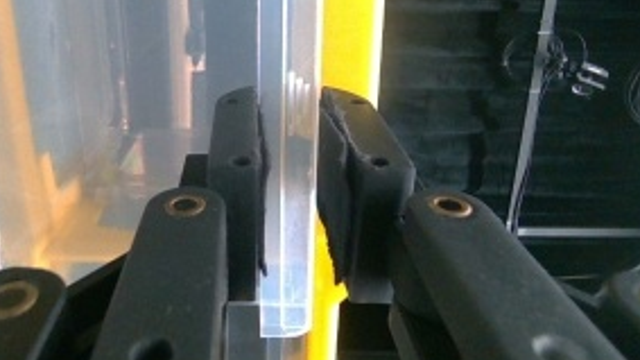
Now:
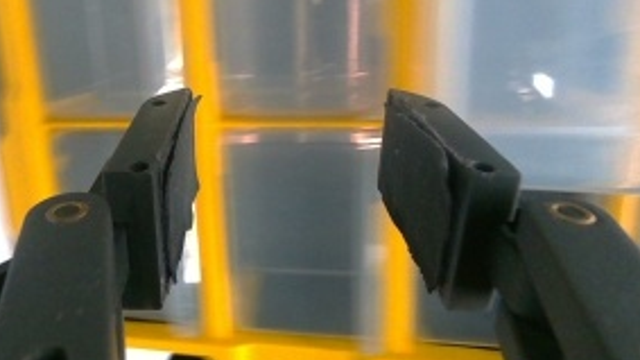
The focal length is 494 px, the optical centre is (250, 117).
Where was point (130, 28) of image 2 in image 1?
out of view
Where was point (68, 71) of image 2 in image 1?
out of view
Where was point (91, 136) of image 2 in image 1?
out of view
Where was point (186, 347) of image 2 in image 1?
out of view
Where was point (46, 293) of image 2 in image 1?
on the gripper
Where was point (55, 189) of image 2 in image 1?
out of view
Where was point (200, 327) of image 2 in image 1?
out of view
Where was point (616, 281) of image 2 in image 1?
on the gripper
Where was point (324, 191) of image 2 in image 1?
out of view
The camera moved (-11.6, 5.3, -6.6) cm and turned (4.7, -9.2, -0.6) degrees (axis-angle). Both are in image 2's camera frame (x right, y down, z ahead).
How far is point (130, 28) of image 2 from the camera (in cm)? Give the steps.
Match in image 1: out of view, so can't triangulate
Depth ≈ 24.1 cm
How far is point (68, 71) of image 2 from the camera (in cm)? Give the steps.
Match in image 1: out of view, so can't triangulate
Depth ≈ 25.3 cm
